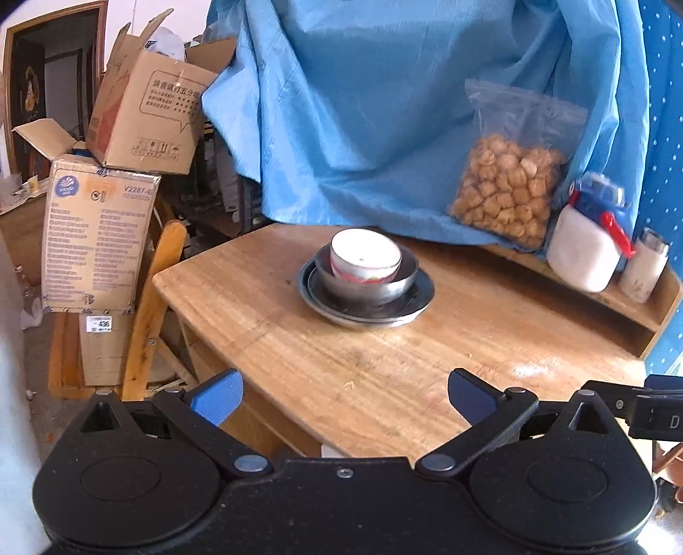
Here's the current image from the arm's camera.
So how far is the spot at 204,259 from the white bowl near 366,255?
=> roughly 10.4 in
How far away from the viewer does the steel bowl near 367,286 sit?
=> roughly 13.9 in
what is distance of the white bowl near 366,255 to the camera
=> roughly 14.8 in
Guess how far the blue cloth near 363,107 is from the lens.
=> roughly 19.4 in
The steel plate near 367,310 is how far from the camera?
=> roughly 14.4 in
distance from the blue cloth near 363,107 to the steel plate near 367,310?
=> roughly 14.6 in
